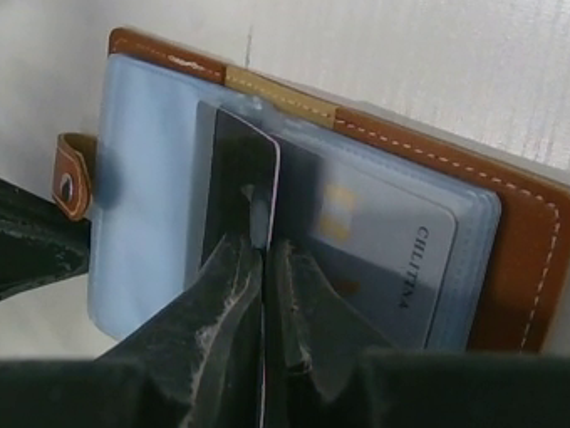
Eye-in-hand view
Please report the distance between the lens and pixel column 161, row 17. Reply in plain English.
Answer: From where the picture was taken, pixel column 161, row 17 is about 0.193 m away.
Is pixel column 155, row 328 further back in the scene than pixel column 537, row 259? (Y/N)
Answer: N
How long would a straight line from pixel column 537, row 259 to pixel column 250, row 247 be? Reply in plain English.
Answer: Pixel column 537, row 259 and pixel column 250, row 247 are 0.054 m apart.
